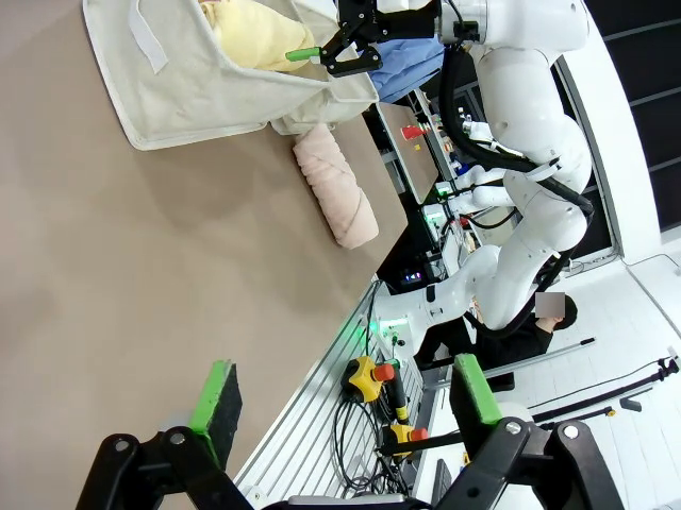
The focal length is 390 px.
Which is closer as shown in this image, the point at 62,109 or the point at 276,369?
the point at 62,109

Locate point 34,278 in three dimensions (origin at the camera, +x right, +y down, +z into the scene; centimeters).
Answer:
(-21.9, 1.3, 21.6)

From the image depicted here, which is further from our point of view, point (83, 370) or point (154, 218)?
point (154, 218)

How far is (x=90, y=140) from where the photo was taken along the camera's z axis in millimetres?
289

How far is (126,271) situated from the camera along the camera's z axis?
0.294 meters

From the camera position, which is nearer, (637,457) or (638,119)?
(637,457)

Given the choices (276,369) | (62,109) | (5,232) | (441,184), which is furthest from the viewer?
(441,184)

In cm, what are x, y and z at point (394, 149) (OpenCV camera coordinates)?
(28.7, -59.2, 197.0)

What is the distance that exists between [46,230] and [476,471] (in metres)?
0.308

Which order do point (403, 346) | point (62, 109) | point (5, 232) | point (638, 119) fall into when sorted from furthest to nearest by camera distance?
point (638, 119), point (403, 346), point (62, 109), point (5, 232)

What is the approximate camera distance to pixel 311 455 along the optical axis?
0.638m

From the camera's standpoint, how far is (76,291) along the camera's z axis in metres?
0.245

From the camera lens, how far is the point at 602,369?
2.419 meters

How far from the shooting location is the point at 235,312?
0.402 meters

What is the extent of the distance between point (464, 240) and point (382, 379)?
2.178m

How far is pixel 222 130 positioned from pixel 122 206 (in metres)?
0.210

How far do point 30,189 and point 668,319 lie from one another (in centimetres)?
372.3

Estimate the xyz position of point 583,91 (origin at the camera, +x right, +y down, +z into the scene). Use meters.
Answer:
(2.545, -1.770, 3.193)

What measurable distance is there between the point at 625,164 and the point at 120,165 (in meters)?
4.436

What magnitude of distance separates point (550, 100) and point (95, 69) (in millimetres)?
499

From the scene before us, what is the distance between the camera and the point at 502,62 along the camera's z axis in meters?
0.368

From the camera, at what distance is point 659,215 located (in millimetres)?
3180

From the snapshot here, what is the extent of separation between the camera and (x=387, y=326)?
1.036 meters
